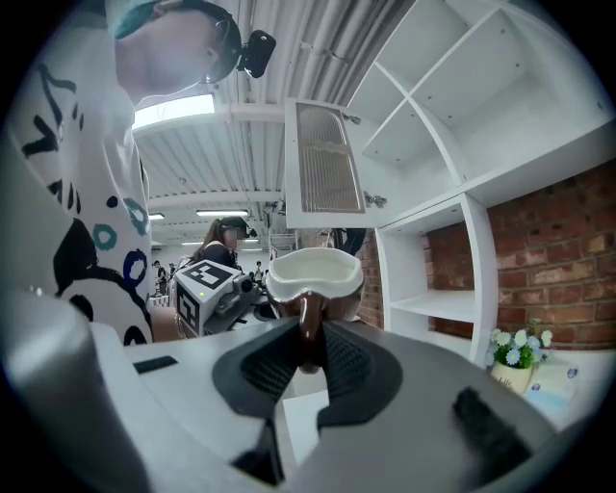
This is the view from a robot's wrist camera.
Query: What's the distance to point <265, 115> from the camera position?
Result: 1.2 m
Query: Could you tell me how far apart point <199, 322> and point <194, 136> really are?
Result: 2.6 m
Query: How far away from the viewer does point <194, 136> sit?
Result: 1.5 m
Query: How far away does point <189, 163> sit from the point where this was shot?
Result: 2.0 m
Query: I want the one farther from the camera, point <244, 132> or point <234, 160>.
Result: point <234, 160>
